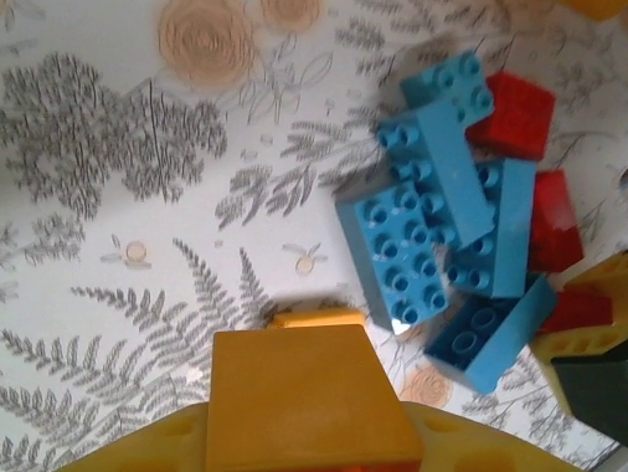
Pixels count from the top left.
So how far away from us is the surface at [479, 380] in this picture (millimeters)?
About 225 mm
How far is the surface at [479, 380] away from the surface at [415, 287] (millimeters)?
About 54 mm
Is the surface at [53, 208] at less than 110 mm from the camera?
No
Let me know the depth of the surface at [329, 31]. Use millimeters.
About 219 mm
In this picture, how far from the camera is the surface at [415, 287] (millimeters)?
About 222 mm
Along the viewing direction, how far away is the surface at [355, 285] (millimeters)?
About 232 mm
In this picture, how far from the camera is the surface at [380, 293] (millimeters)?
About 218 mm
